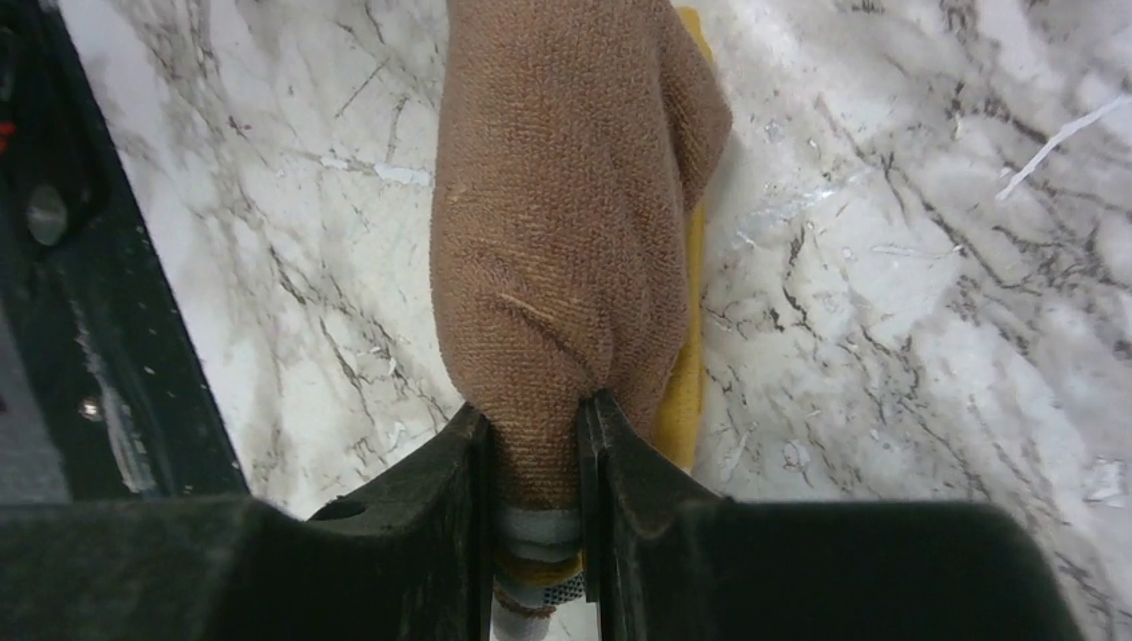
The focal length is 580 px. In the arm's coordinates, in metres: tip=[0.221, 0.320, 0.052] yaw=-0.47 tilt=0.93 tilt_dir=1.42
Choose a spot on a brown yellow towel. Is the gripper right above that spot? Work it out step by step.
Brown yellow towel: at (588, 116)
Where the gripper would land: (595, 380)
Offset right in the image ~ 0.024 m
Offset up in the image ~ 0.059 m
Image right, in the arm's axes = (cos(yaw), sin(yaw)) = (cos(-0.47), sin(-0.47)) = (0.892, -0.453)
Image up, in the arm's axes = (-sin(yaw), cos(yaw)) = (0.453, 0.892)
Move = offset right * image right + offset up * image up = 0.024 * (0.892, -0.453) + 0.059 * (0.453, 0.892) = (0.048, 0.042) m
New position = tip + move = (0.221, 0.320) + (0.048, 0.042) = (0.269, 0.362) m
Distance to move = sqrt(0.048**2 + 0.042**2) = 0.064 m
Lined up (within 0.02 m)? 0.064 >= 0.02, so no
